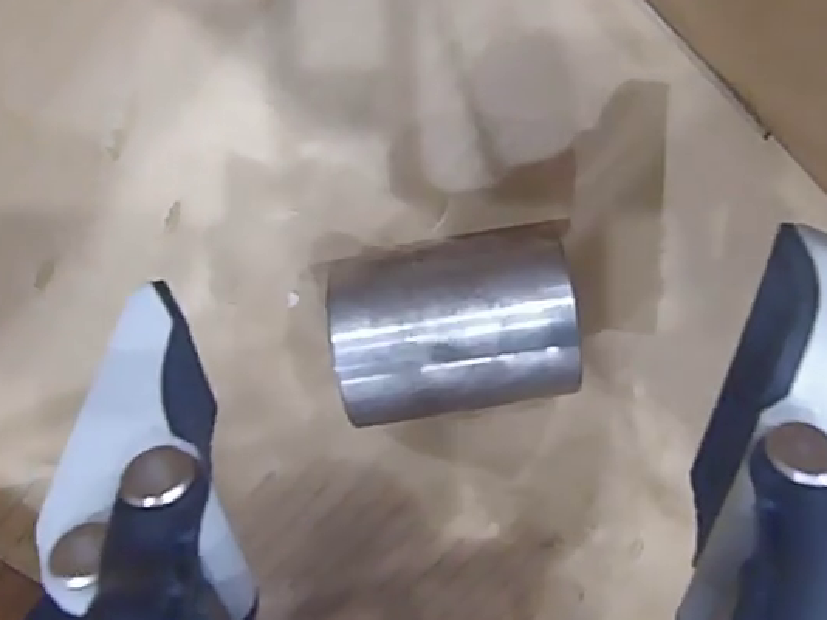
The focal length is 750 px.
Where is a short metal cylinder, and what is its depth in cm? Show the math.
Location: (470, 321)
Endpoints: (331, 347), (575, 304)
Size in pixels = sqrt((575 - 331)^2 + (347 - 304)^2) = 248 px
True size: about 5.2 cm
Depth = focal length * true size / size in pixels = 750 * 5.2 / 248 = 15.7 cm
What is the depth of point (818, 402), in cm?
8.0
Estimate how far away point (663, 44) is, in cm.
18.1
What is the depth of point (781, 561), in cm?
6.9
